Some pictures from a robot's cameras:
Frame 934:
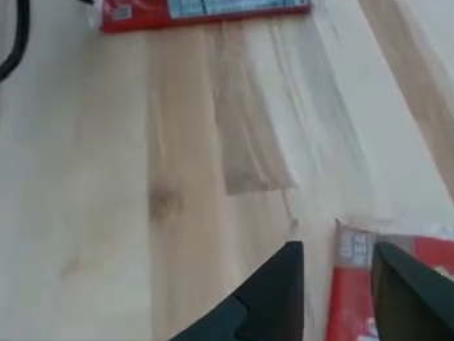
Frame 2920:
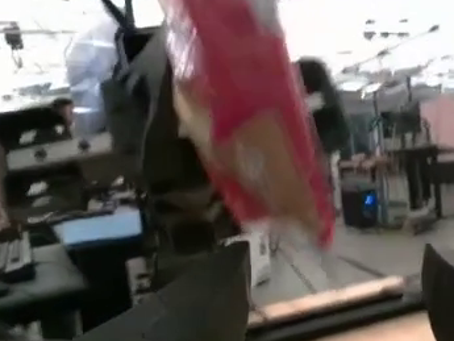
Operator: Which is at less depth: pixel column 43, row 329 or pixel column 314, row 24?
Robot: pixel column 43, row 329
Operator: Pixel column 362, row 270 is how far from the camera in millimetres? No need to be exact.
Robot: 3471 mm
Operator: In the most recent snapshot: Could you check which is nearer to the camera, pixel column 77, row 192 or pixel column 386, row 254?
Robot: pixel column 77, row 192
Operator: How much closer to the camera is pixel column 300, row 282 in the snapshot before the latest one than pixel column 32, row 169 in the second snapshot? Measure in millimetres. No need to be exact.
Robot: 152 mm
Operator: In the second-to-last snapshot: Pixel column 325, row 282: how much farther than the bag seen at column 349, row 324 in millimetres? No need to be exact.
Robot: 28 mm
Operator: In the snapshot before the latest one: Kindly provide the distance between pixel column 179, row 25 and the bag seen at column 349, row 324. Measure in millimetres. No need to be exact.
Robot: 254 mm
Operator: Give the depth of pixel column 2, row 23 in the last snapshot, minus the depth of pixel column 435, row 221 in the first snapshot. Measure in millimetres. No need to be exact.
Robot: 3645 mm
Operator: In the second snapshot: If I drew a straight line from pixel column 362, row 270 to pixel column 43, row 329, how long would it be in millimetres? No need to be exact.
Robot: 3049 mm
